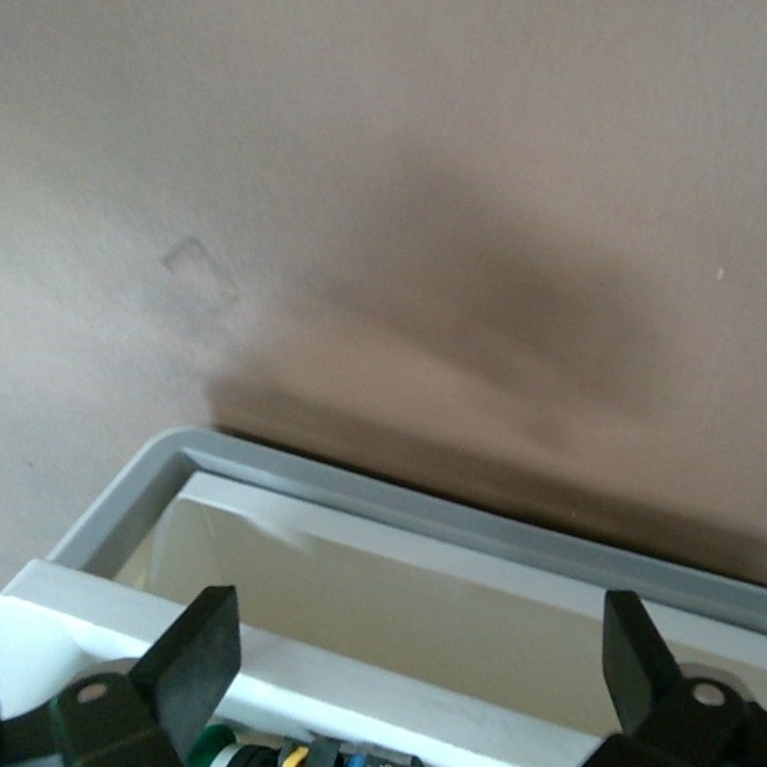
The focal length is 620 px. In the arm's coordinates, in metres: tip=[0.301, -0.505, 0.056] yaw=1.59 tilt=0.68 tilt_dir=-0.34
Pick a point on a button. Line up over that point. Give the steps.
Button: at (216, 745)
Going straight down, the gripper lands at: (482, 448)
Offset right in the image: about -0.060 m
Offset up in the image: about -0.050 m
Image right, in the arm's axes = (cos(yaw), sin(yaw)) = (cos(1.59), sin(1.59)) = (-0.019, 1.000)
Image up, in the arm's axes = (-sin(yaw), cos(yaw)) = (-1.000, -0.019)
Move = offset right * image right + offset up * image up = -0.060 * (-0.019, 1.000) + (-0.050) * (-1.000, -0.019) = (0.051, -0.059) m
Goal = tip + move = (0.301, -0.505) + (0.051, -0.059) = (0.352, -0.564) m
Distance to move = sqrt(0.051^2 + (-0.059)^2) = 0.078 m
Already lined up (within 0.02 m)? 0.078 >= 0.02, so no
